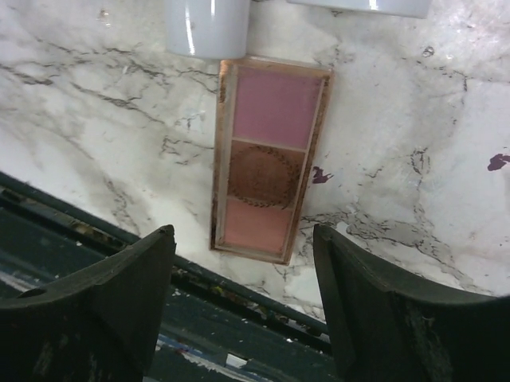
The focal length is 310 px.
<question>Please find the distance between the flat pink palette seen at (269, 159) and the gripper's fingertips. In inches, please.</question>
<answer>1.5 inches</answer>
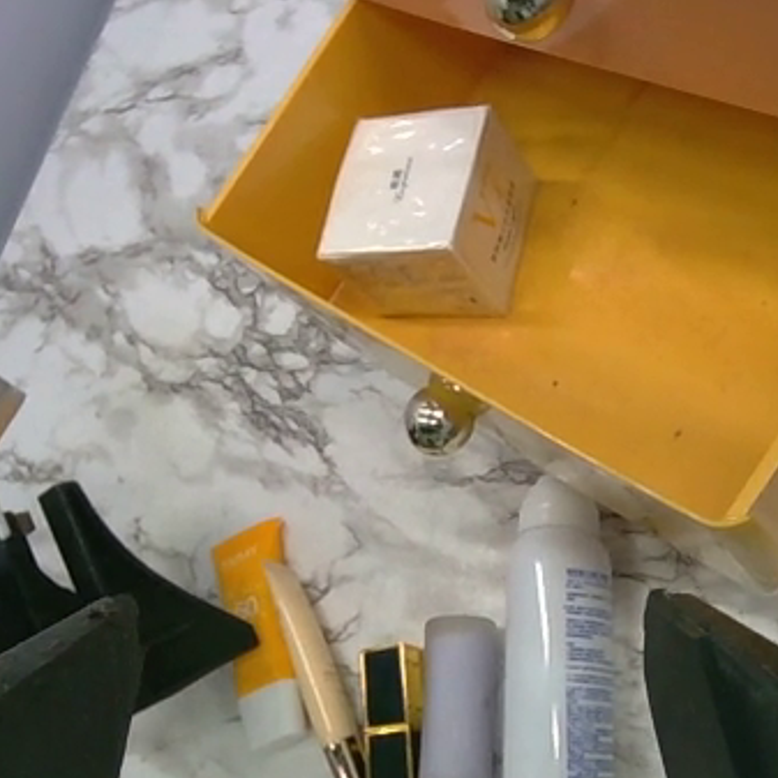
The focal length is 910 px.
<question>Please find the distance between the orange drawer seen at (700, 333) and the gripper's fingertips. In inches, please.</question>
<answer>7.6 inches</answer>
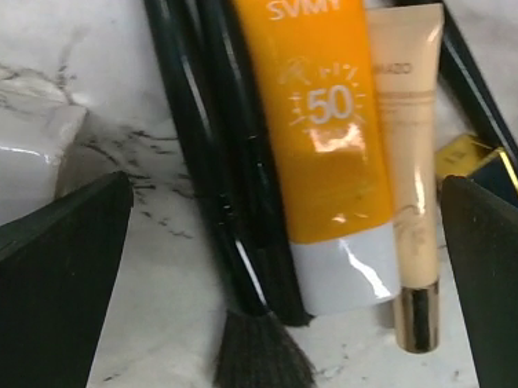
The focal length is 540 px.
<question>Please find the distance between the orange tube seen at (307, 127) and the gripper's fingertips. In inches, please.</question>
<answer>0.9 inches</answer>
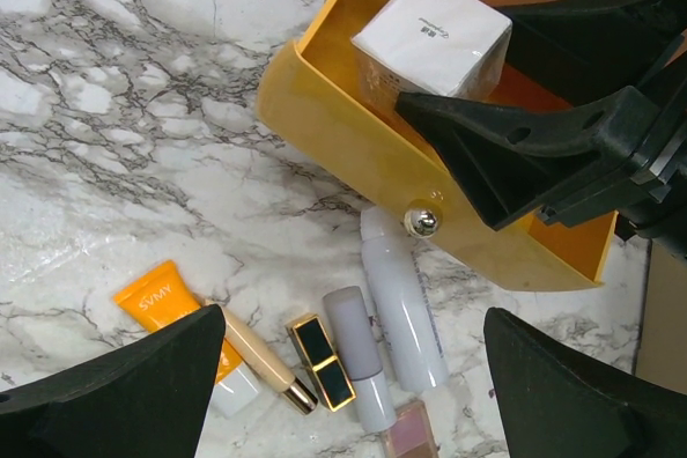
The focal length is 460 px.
<question>Please find the distance between the orange tube and the gripper's fingertips. In inches, please.</question>
<answer>8.4 inches</answer>
